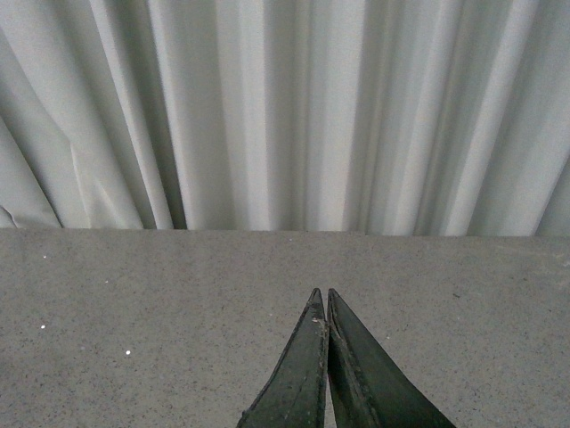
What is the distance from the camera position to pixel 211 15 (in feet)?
1.64

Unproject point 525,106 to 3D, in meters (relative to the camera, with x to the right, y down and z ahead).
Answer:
(0.383, -0.178, 0.559)

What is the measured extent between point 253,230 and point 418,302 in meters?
0.33

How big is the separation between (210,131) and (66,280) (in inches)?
12.58

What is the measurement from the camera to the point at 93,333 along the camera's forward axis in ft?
1.45

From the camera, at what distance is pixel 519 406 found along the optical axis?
0.36 meters

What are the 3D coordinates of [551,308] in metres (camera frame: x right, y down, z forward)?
(0.362, 0.122, 0.477)

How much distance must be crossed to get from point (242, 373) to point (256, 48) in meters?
0.42

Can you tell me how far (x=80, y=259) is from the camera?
0.57m

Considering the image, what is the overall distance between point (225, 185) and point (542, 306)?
527 millimetres

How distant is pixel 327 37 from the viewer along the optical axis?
50.6 cm

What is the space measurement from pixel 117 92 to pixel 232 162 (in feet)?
0.69

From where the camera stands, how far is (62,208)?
644 millimetres

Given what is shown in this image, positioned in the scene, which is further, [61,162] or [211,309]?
[61,162]

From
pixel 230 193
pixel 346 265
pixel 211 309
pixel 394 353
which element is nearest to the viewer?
pixel 394 353

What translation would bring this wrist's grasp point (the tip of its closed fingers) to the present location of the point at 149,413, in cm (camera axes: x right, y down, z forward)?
(-14.5, 17.3, 25.2)

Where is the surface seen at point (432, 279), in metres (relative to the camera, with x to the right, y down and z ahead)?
(0.221, 0.092, 0.531)

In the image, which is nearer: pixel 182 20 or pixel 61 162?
pixel 182 20

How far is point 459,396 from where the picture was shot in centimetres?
36.9

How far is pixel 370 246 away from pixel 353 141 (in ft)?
0.59

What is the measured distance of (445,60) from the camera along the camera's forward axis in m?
0.49

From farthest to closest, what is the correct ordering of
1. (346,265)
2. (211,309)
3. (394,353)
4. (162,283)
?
(346,265)
(162,283)
(211,309)
(394,353)

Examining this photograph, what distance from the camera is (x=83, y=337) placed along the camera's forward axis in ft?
1.43

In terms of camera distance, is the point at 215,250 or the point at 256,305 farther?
the point at 215,250

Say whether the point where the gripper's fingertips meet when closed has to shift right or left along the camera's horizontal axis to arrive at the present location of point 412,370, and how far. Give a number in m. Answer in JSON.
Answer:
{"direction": "right", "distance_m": 0.135}

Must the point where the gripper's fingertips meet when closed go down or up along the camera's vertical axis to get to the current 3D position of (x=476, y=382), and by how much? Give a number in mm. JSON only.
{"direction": "down", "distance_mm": 156}

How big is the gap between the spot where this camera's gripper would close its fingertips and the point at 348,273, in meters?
0.46
